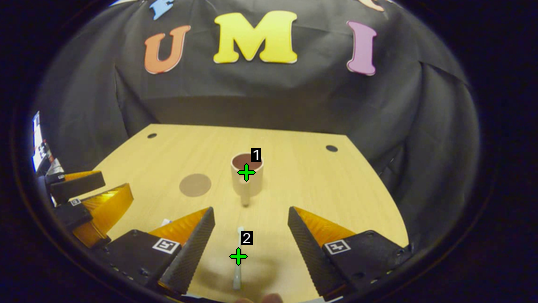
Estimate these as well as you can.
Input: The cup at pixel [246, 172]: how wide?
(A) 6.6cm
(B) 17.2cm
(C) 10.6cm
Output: A
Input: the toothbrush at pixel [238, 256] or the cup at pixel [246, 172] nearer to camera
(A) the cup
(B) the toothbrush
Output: B
